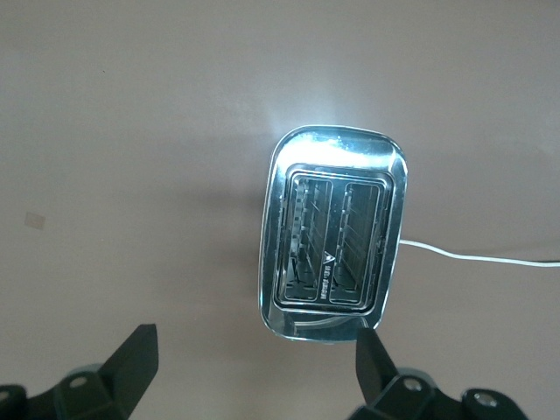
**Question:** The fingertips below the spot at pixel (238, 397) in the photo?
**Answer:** no

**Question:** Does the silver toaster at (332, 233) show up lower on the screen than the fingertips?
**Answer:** no

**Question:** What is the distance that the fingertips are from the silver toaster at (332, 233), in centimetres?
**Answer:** about 23.1 cm

